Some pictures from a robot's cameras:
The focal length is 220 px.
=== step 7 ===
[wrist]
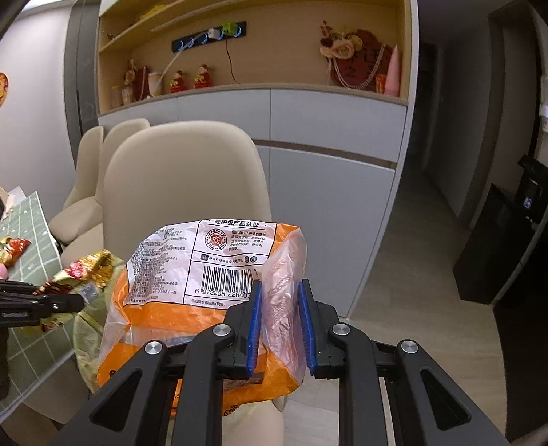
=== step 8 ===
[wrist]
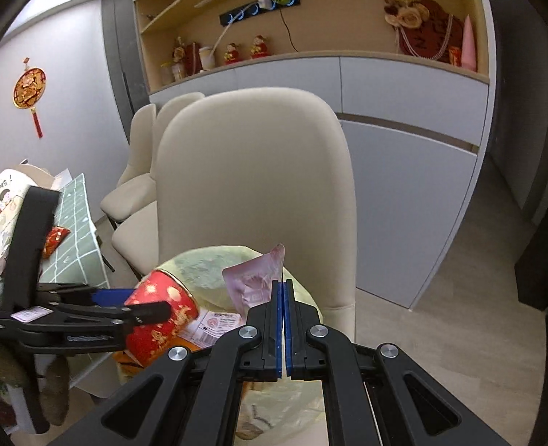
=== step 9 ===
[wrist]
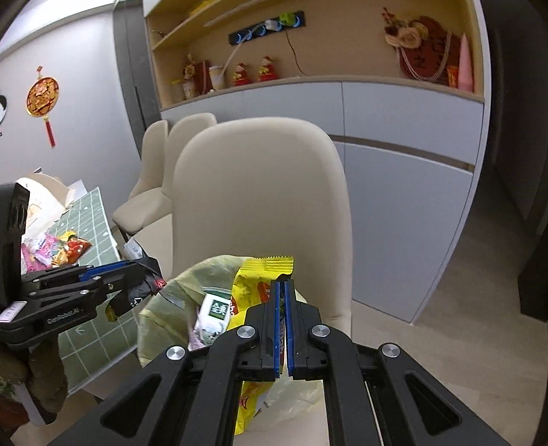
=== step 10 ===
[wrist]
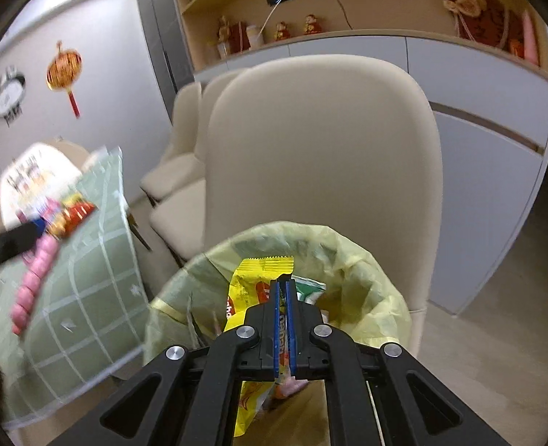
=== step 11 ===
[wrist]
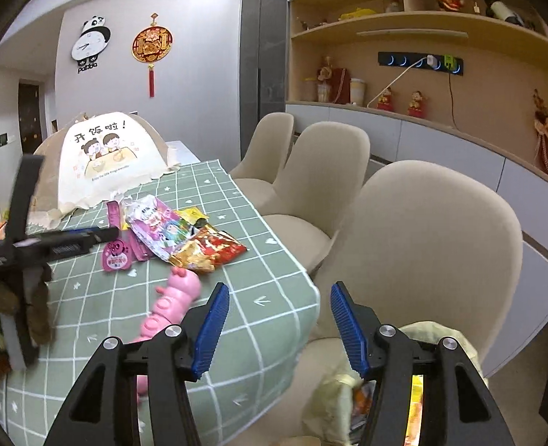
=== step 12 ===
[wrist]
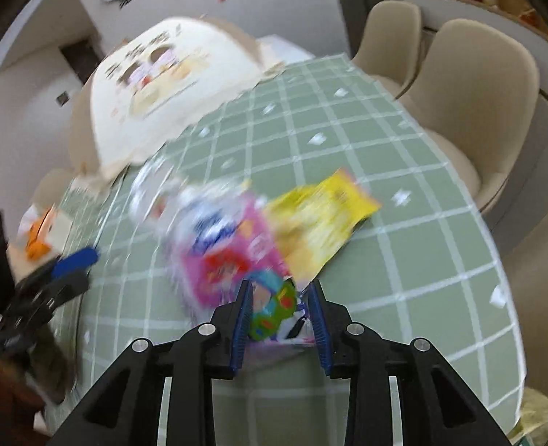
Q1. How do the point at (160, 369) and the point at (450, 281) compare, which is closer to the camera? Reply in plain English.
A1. Looks like the point at (160, 369).

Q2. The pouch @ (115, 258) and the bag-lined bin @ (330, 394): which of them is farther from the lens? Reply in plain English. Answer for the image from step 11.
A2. The pouch is further away.

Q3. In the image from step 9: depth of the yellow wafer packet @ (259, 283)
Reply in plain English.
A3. It's about 141 mm away.

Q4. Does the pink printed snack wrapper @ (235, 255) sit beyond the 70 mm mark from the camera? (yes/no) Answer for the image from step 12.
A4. Yes.

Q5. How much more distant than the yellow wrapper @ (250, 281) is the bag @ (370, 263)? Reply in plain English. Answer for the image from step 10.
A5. Roughly 32 mm.

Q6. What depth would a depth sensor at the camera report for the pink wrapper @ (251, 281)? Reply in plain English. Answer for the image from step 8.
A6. About 156 mm from the camera.

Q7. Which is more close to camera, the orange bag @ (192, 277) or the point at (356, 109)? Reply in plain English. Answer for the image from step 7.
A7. Should be the orange bag @ (192, 277).

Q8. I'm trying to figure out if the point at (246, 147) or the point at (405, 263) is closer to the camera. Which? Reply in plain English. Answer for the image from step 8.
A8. The point at (246, 147) is the nearer one.

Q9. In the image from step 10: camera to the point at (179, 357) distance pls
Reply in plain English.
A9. Maybe 61 mm.

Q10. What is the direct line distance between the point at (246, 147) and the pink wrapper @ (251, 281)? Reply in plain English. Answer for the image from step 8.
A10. It comes to 270 mm.

